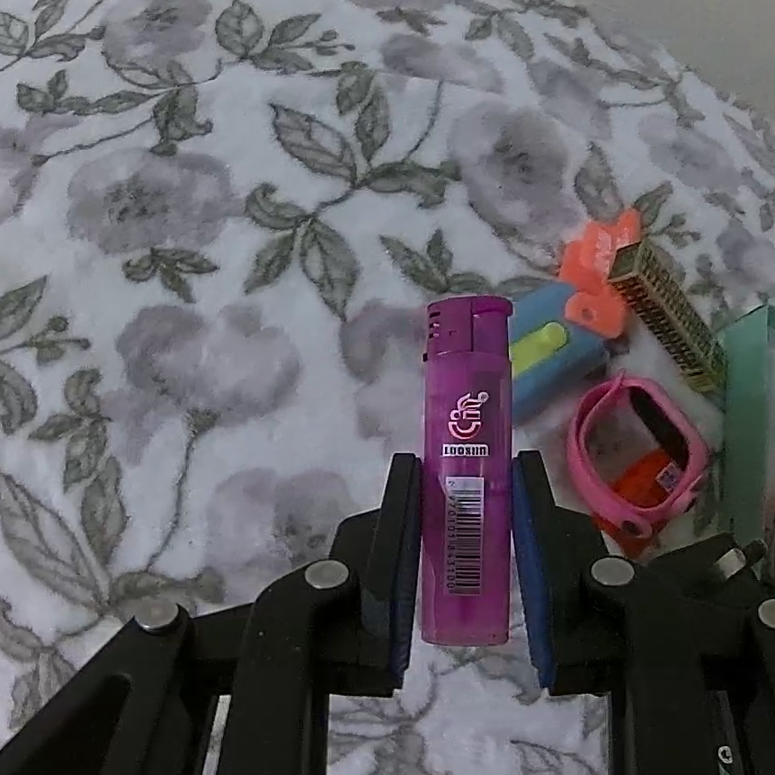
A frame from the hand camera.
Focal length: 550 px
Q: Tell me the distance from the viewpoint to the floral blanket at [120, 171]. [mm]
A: The depth is 194 mm.
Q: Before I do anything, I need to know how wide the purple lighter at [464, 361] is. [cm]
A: About 1.9 cm across.
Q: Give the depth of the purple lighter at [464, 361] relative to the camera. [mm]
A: Depth: 123 mm.
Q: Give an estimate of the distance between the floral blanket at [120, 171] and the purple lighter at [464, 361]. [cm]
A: 17.7 cm or so.
